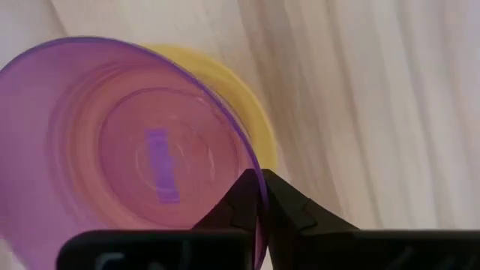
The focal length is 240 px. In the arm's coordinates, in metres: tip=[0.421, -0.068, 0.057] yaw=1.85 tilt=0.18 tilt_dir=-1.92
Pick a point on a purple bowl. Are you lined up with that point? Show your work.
Purple bowl: at (150, 150)
Where the gripper would land: (266, 143)
Gap right in the image ≈ -0.066 m
Gap up in the image ≈ 0.001 m
Image right, in the arm's axes = (cos(yaw), sin(yaw)) = (cos(1.85), sin(1.85)) = (-0.276, 0.961)
Image up, in the arm's axes = (-sin(yaw), cos(yaw)) = (-0.961, -0.276)
Move = gap right × image right + gap up × image up = -0.066 × (-0.276, 0.961) + 0.001 × (-0.961, -0.276) = (0.017, -0.064) m
New position = tip + move = (0.421, -0.068) + (0.017, -0.064) = (0.438, -0.132) m
Distance to move = √(0.017² + (-0.064)²) = 0.066 m
Lined up (within 0.02 m)? 0.066 ≥ 0.02, so no
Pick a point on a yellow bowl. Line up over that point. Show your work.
Yellow bowl: at (251, 105)
Where the gripper would land: (266, 143)
Gap right in the image ≈ -0.010 m
Gap up in the image ≈ 0.026 m
Image right, in the arm's axes = (cos(yaw), sin(yaw)) = (cos(1.85), sin(1.85)) = (-0.276, 0.961)
Image up, in the arm's axes = (-sin(yaw), cos(yaw)) = (-0.961, -0.276)
Move = gap right × image right + gap up × image up = -0.010 × (-0.276, 0.961) + 0.026 × (-0.961, -0.276) = (-0.022, -0.017) m
New position = tip + move = (0.421, -0.068) + (-0.022, -0.017) = (0.399, -0.085) m
Distance to move = √((-0.022)² + (-0.017)²) = 0.028 m
Lined up already (within 0.02 m)? 0.028 ≥ 0.02, so no
